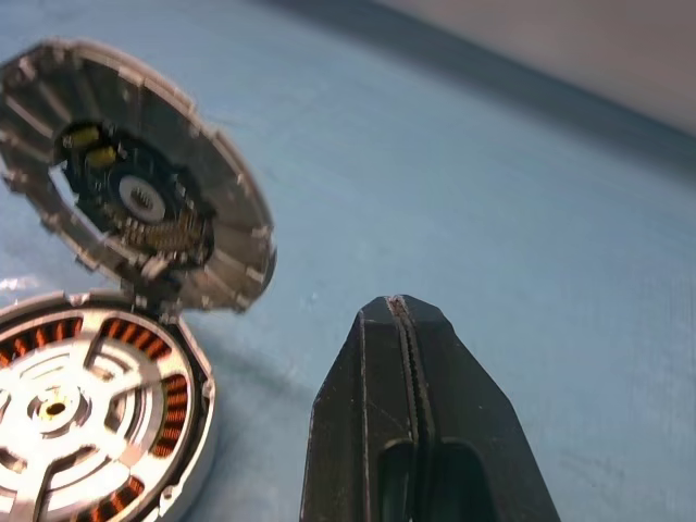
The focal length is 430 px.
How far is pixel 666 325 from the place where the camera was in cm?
28.2

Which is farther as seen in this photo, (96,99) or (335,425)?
(96,99)

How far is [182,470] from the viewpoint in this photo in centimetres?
14.3

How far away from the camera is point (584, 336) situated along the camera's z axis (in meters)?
0.262

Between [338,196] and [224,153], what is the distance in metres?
0.197

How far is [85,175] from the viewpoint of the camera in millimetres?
134

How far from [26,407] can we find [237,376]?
8.0 cm

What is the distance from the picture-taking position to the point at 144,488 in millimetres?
138

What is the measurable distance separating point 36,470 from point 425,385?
135 millimetres

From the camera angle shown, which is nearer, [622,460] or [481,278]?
[622,460]

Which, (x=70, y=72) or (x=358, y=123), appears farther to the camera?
(x=358, y=123)

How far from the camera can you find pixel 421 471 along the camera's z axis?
63 mm

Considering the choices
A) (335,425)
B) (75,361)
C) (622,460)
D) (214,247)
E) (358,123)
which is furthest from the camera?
(358,123)

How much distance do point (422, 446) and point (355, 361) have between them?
1.7 cm

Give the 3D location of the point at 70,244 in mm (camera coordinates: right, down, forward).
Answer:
(-96, -6, 151)

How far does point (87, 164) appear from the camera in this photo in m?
0.130

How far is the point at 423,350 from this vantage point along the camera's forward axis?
73 millimetres

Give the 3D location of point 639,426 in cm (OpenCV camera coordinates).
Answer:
(15.8, 8.8, 22.9)

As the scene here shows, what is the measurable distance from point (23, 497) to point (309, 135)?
291 millimetres

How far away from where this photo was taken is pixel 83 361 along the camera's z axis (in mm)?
156

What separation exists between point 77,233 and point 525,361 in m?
0.226

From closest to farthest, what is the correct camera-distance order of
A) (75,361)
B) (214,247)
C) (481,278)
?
(214,247)
(75,361)
(481,278)

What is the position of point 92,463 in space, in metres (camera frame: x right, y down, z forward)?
(-0.081, 0.065, 0.138)
